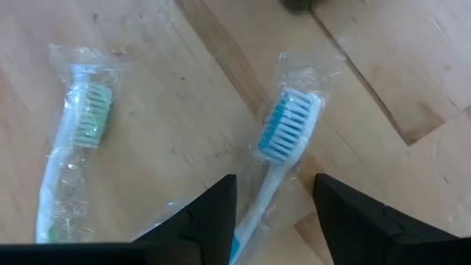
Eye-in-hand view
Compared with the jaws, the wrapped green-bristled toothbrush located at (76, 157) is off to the left.
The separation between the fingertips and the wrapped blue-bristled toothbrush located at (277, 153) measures 0.014 metres.
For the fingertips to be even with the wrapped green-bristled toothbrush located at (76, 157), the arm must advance 0.017 metres.
